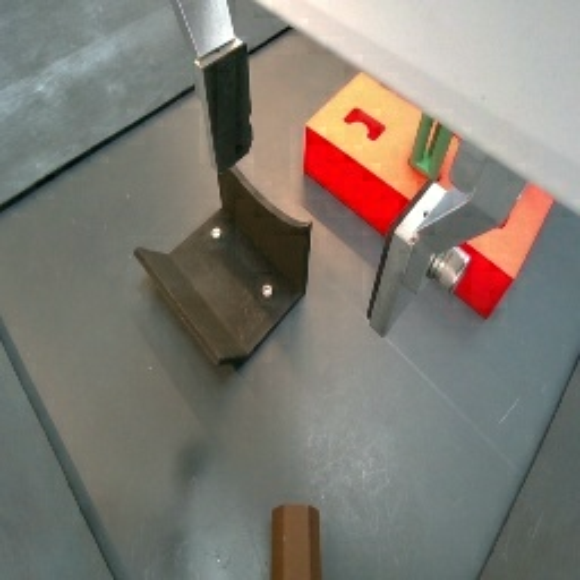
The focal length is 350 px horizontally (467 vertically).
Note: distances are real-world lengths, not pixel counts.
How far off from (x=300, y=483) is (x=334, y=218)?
0.212 metres

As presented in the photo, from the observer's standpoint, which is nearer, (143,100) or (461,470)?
(461,470)

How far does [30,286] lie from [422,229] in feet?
1.240

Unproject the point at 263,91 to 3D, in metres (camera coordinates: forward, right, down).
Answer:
(0.489, -0.027, -0.206)

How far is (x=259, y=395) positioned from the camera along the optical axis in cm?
30.0

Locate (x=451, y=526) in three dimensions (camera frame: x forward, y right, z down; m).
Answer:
(0.257, 0.123, 0.130)

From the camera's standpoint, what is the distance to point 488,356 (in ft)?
1.040

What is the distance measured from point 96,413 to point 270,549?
0.164 metres

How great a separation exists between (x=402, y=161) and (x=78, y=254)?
33.8 cm

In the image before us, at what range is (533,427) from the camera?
0.290 metres

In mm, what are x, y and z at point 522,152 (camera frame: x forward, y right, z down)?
(61, 42, -18)

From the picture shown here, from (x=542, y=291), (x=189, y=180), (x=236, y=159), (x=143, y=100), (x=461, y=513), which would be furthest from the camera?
(x=143, y=100)

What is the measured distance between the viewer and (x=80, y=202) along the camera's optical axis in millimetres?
394

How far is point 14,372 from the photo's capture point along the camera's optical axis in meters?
0.296

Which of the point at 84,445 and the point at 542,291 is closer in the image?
the point at 84,445

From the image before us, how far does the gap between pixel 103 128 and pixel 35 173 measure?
8.5 cm

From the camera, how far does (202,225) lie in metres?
0.372

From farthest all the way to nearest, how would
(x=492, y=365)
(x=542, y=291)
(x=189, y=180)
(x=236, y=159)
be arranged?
(x=189, y=180)
(x=542, y=291)
(x=492, y=365)
(x=236, y=159)

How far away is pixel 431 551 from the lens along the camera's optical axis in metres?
0.250

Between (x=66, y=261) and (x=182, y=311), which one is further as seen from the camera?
(x=66, y=261)

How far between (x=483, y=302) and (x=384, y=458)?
0.149 m

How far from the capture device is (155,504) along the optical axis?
0.262 metres

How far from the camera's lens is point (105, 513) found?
0.850ft
